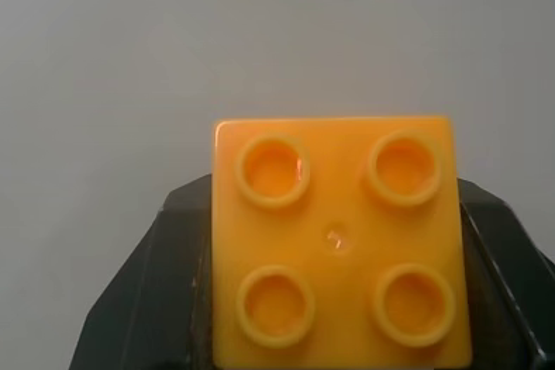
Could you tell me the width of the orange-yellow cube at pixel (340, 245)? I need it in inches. 1.3in.
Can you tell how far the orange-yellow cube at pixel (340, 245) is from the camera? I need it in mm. 73mm.
